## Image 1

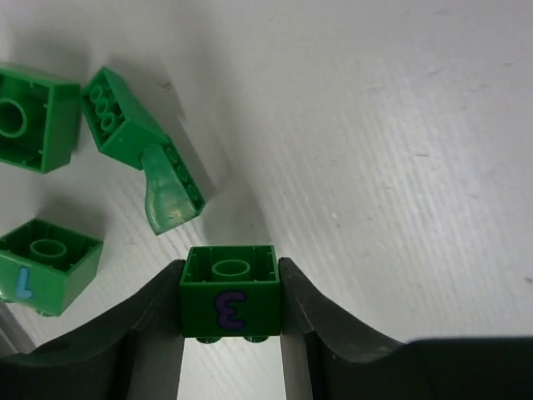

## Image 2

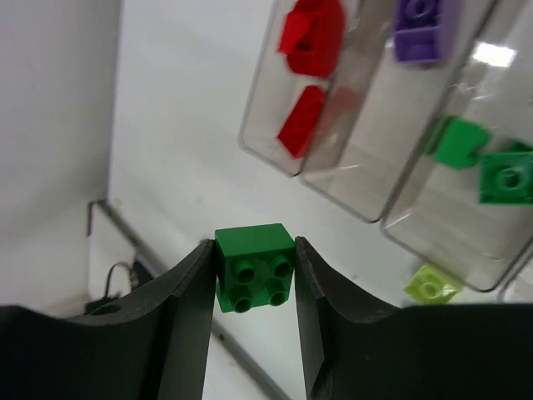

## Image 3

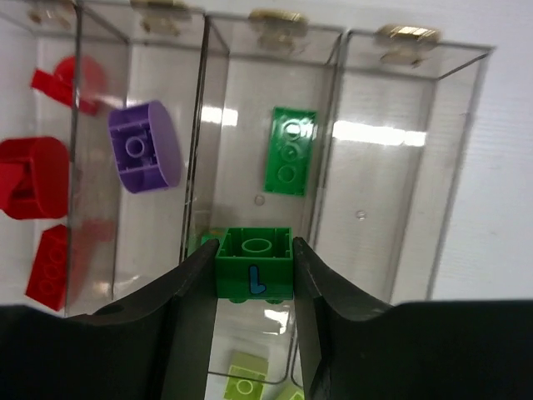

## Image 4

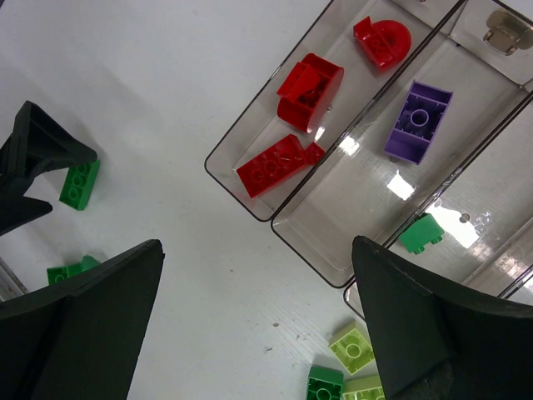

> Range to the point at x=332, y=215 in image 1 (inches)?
About 6.4 inches
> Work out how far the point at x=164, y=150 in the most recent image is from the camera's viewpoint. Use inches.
About 14.3 inches
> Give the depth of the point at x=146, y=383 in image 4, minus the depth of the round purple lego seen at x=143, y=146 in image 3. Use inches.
6.0 inches
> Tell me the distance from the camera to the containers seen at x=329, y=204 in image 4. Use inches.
About 12.4 inches
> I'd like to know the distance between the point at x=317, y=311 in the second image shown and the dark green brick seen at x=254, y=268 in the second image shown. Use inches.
About 2.3 inches
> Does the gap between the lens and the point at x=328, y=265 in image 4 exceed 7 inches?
Yes
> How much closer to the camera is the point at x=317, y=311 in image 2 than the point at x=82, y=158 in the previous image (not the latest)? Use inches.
5.7 inches
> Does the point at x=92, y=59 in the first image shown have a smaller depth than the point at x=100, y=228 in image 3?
Yes
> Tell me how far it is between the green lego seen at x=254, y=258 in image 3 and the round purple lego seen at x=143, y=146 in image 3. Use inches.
About 5.3 inches
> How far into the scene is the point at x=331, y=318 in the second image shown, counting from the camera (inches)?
About 2.5 inches
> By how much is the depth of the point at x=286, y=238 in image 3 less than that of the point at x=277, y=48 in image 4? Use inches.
6.8 inches
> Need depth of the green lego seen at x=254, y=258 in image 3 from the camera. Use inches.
About 5.1 inches
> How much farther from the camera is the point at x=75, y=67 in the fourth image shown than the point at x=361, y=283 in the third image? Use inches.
5.1 inches
